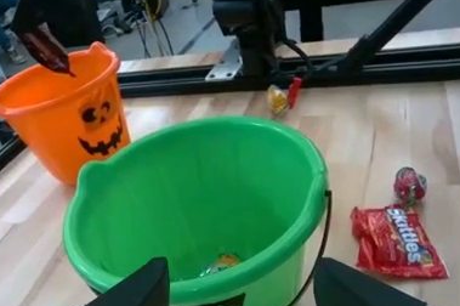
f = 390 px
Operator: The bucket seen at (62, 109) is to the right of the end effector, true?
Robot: nope
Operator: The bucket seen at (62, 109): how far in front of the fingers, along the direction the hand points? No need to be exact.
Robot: 34cm
